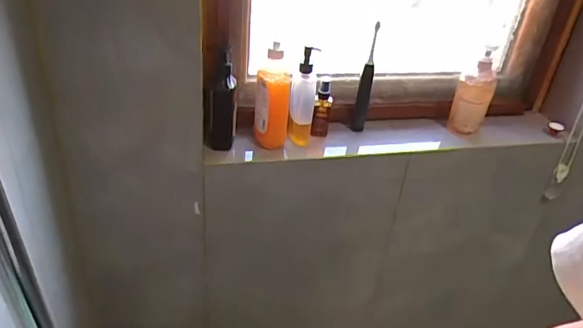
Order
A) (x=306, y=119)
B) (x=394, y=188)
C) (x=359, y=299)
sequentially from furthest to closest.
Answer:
(x=359, y=299), (x=394, y=188), (x=306, y=119)

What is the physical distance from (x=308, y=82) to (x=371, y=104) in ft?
0.753

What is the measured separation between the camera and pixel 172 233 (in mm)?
1108

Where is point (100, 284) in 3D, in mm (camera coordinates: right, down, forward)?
(-443, 280, 1092)

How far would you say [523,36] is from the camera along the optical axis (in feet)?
3.684

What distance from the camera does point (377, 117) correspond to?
3.765 ft

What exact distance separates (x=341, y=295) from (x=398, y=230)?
27.1 cm

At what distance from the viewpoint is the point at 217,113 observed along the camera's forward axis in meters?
0.905

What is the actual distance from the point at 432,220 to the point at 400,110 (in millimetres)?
301

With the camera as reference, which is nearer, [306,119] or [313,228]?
[306,119]

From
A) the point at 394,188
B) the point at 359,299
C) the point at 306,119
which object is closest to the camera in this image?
the point at 306,119

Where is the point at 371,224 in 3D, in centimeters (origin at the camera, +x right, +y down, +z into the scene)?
(20.8, 15.7, 123.0)

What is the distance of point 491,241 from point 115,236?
3.157ft

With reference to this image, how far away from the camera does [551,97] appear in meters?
1.207

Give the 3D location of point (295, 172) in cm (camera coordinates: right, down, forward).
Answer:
(0.8, 1.9, 106.7)

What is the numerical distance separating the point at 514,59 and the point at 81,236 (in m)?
1.080

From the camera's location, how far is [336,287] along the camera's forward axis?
1.351 meters

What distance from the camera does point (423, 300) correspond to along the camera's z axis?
138.3 centimetres

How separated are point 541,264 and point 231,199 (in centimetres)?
88.9

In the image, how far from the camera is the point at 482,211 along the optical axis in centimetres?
121.6

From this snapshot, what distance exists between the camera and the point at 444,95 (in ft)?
3.876

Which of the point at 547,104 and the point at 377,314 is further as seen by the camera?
the point at 377,314

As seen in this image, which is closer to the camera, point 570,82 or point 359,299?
point 570,82
